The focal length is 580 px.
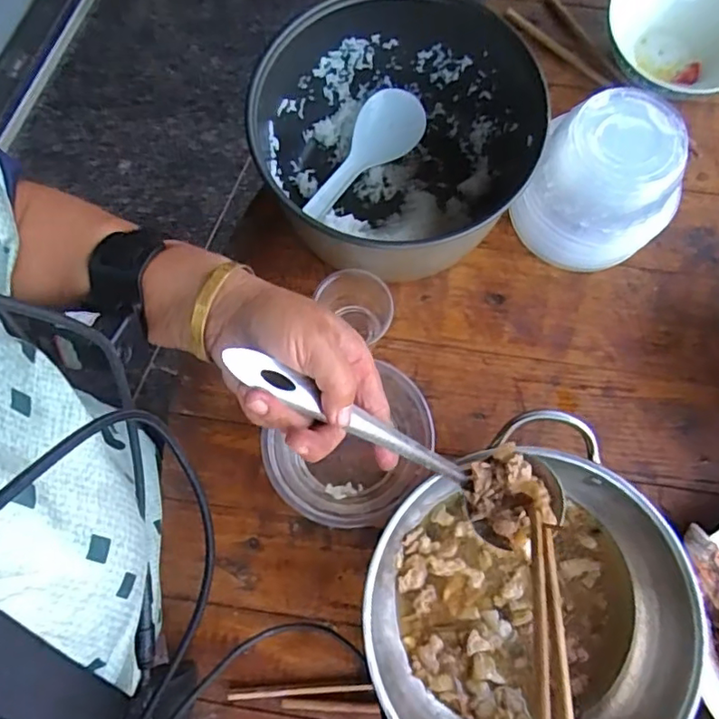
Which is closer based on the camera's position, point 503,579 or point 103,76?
point 503,579

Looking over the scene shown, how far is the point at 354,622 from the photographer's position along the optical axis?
0.489 m

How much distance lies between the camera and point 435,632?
0.477 m

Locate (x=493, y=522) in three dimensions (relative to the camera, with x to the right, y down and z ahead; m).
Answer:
(0.096, 0.116, 0.412)

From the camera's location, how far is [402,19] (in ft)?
1.675

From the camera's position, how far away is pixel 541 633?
0.310 m

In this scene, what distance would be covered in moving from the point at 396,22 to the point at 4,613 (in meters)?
0.518

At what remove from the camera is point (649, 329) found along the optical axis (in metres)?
0.550

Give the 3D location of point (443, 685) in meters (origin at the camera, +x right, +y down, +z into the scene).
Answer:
(0.067, 0.262, 0.464)

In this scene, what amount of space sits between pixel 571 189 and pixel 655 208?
0.242ft

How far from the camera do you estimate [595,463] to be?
45.0 cm

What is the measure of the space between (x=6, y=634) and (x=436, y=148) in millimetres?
522

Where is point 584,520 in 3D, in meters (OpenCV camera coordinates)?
(0.192, 0.137, 0.495)

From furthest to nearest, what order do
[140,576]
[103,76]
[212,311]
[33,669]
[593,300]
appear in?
[103,76] → [593,300] → [212,311] → [140,576] → [33,669]

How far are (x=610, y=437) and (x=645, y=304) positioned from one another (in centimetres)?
13.5

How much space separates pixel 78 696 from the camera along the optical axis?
0.284 m

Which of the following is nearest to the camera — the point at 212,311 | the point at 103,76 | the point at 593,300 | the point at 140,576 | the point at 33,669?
the point at 33,669

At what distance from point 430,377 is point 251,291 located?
253 mm

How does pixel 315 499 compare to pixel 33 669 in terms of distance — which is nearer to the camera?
pixel 33 669

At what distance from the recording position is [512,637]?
0.474m

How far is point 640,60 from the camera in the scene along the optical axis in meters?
0.615

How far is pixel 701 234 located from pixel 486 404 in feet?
0.901
